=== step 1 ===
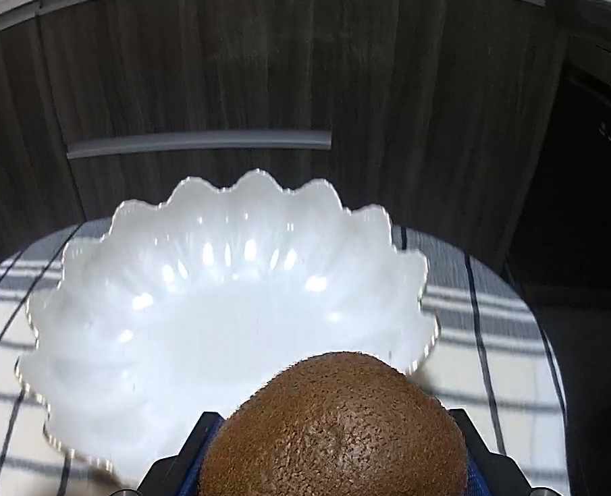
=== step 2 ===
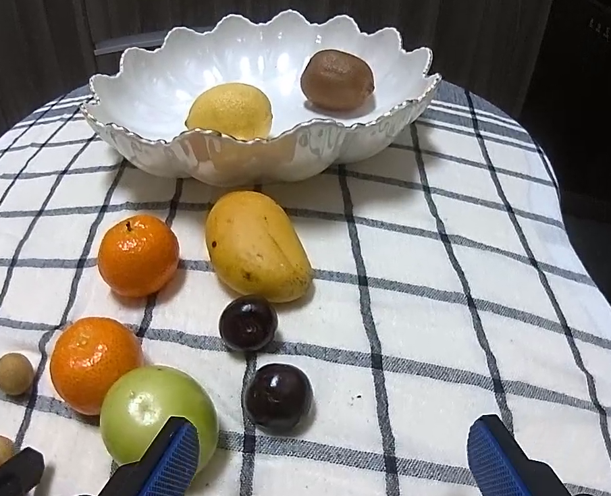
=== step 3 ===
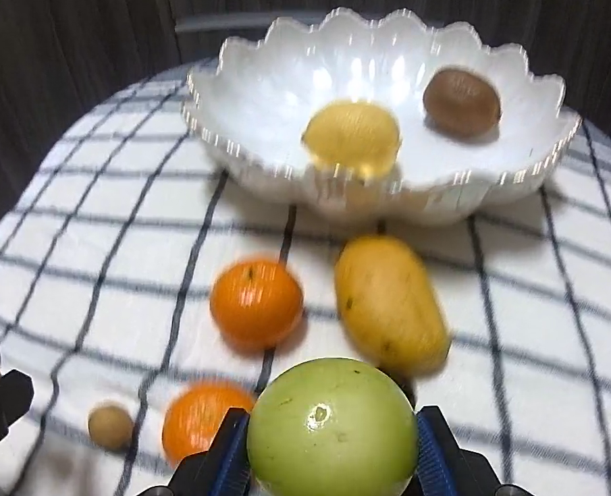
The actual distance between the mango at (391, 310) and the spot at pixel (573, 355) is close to 4.3 in.
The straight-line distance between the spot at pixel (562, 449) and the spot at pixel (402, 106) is 11.8 in.
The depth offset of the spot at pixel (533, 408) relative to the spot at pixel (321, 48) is -7.7 in.
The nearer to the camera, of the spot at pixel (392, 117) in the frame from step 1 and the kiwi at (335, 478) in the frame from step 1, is the kiwi at (335, 478) in the frame from step 1.
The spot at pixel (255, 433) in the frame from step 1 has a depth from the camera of 3.0 in.
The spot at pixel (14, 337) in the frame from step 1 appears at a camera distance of 12.1 in.
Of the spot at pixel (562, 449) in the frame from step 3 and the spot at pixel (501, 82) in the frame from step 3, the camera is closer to the spot at pixel (562, 449) in the frame from step 3.
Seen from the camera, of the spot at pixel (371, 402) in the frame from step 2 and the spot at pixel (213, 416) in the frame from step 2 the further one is the spot at pixel (371, 402) in the frame from step 2.
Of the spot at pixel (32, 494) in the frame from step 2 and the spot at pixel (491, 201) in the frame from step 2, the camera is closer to the spot at pixel (32, 494) in the frame from step 2.
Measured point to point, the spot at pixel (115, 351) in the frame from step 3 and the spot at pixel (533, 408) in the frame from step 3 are 8.8 in apart.
